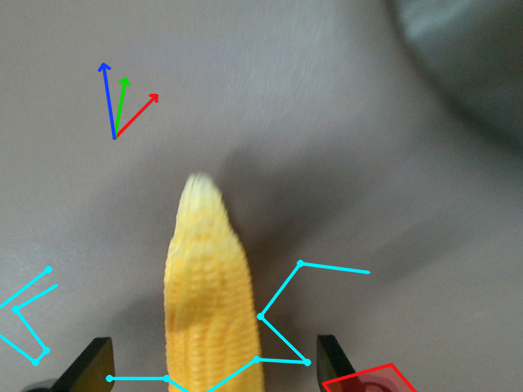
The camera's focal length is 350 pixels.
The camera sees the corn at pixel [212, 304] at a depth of 16.3 cm.
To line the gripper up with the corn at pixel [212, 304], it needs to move 0.2 cm to the left.
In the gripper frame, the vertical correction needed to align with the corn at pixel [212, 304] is 1.8 cm up.
